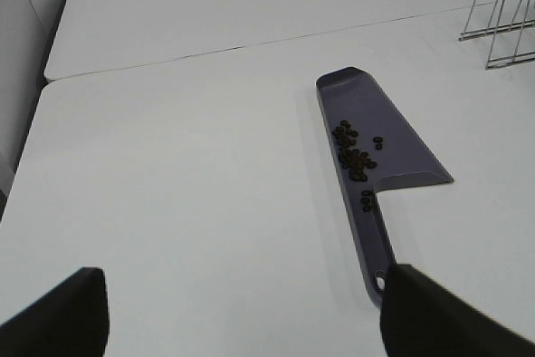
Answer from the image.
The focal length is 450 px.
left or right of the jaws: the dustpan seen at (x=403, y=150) right
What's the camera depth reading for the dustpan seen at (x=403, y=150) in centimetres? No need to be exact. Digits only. 49
